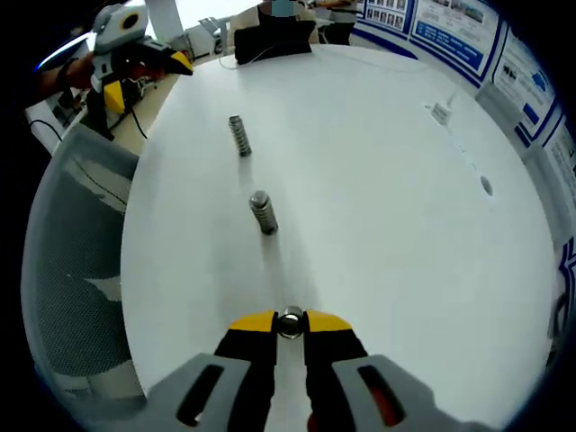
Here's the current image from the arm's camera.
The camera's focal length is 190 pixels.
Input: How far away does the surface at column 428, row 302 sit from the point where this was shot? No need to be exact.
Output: It's about 14 cm away.
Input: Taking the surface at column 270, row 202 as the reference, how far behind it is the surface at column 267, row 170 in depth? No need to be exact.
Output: Close to 8 cm.
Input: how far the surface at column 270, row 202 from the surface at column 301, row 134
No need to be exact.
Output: Best guess: 15 cm.
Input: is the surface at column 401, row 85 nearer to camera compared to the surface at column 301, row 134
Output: no
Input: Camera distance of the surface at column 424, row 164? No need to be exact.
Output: Looks like 21 cm.
